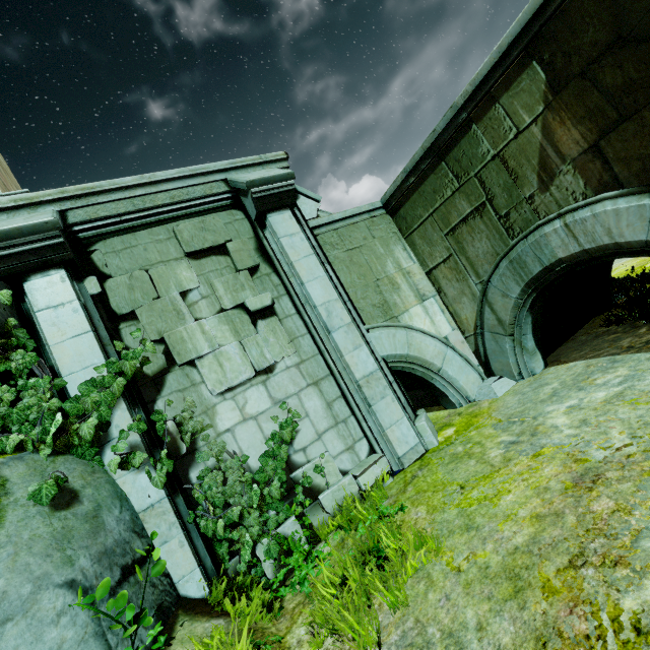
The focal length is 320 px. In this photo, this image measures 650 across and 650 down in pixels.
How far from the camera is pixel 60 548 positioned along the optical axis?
2902mm

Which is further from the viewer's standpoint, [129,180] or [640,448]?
[129,180]

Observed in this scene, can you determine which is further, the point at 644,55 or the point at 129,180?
the point at 129,180

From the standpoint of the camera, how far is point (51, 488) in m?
3.07

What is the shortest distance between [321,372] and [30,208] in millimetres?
4820

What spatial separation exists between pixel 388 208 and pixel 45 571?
304 inches

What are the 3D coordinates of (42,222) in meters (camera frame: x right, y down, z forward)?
(-3.50, -1.26, 4.02)

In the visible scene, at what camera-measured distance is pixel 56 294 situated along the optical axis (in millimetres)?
4195

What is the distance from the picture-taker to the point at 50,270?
4.25 m

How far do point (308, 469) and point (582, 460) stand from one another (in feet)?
11.1

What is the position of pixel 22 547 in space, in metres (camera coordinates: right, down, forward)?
(-2.54, 1.87, 2.73)

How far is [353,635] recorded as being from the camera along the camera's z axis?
2.69m

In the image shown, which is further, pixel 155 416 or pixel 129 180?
pixel 129 180

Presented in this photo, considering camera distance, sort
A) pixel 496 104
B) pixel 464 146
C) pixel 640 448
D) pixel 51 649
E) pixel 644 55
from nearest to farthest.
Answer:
pixel 51 649 < pixel 640 448 < pixel 644 55 < pixel 496 104 < pixel 464 146

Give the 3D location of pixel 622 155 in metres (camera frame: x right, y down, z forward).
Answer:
(3.72, -2.12, 4.07)

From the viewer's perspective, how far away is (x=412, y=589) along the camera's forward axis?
297 centimetres

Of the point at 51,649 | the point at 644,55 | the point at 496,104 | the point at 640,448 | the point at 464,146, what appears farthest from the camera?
the point at 464,146

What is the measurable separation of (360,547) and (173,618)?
207 centimetres

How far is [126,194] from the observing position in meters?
5.07

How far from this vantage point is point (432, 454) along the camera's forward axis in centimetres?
527

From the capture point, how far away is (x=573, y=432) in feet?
12.6

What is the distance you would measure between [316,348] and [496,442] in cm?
303

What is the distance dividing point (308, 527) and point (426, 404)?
185 inches
